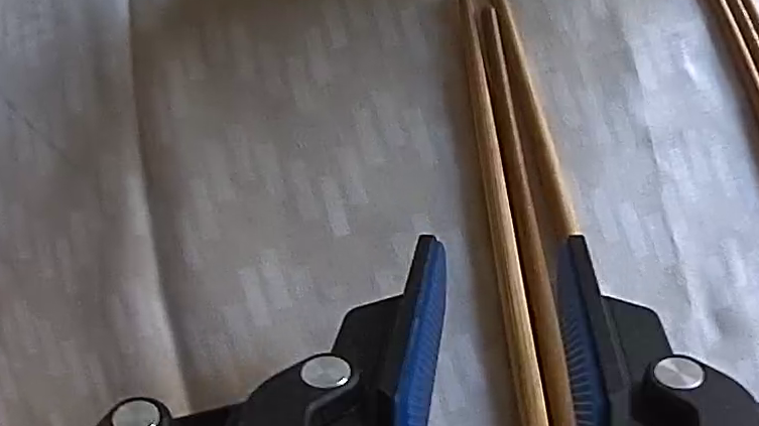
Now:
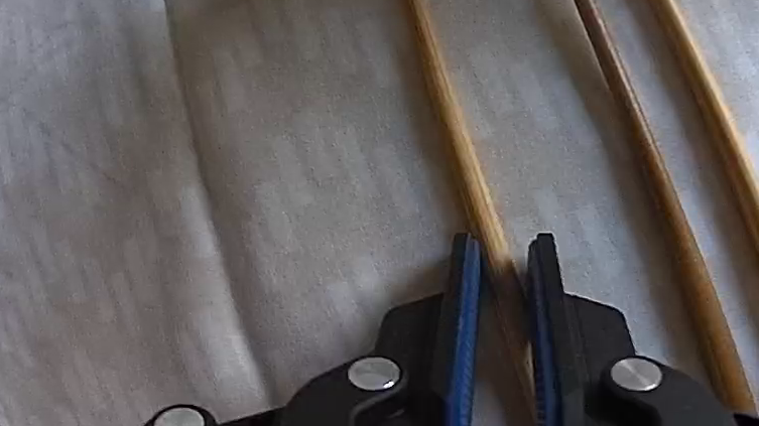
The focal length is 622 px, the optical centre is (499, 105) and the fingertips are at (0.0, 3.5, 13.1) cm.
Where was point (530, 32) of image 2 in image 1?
[424, 83]
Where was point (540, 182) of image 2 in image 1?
[418, 207]
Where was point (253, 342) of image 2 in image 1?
[172, 309]
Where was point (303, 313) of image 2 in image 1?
[217, 290]
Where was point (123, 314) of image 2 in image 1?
[62, 273]
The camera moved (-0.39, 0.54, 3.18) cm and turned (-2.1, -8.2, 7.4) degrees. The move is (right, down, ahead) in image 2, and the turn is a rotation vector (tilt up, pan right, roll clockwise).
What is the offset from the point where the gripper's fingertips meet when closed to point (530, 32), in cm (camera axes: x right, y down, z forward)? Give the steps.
Same point in image 1: (424, 83)
Lens distortion: small
Without the rotation = (424, 83) rotated by (2.1, 8.2, -7.4) degrees = (509, 64)
Shift in y = 64 − 32 = 32 px
Pixels from centre = 64 − 105 = -41 px
Depth = (focal length × move down − pixels from centre × move ahead) / shift = (622 × 0.54 − (-41) × 3.18) / 32 = (335.88 − (-130.38)) / 32 = 466.26 / 32 = 14.6 cm
Right of the camera = (x − centre x) × depth / focal length = (530 − 499) × 14.6 / 622 = 0.7 cm
Down from the camera = (y − centre y) × depth / focal length = (32 − 105) × 14.6 / 622 = -1.7 cm
From the fingertips = (right, down, depth) − fingertips = (0.7, -1.7, 14.6) − (0.0, 3.5, 13.1) = (0.7, -5.2, 1.5) cm
Between the fingers? no
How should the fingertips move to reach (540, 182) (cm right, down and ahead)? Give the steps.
Same point in image 1: (418, 207)
Lens distortion: too large to triangulate
Depth by eye ≈ 13.4 cm
Right of the camera = (x − centre x) × depth / focal length = (540 − 499) × 13.4 / 622 = 0.9 cm
Down from the camera = (y − centre y) × depth / focal length = (182 − 105) × 13.4 / 622 = 1.7 cm
From the fingertips = (right, down, depth) − fingertips = (0.9, 1.7, 13.4) − (0.0, 3.5, 13.1) = (0.9, -1.8, 0.3) cm
Between the fingers? maybe
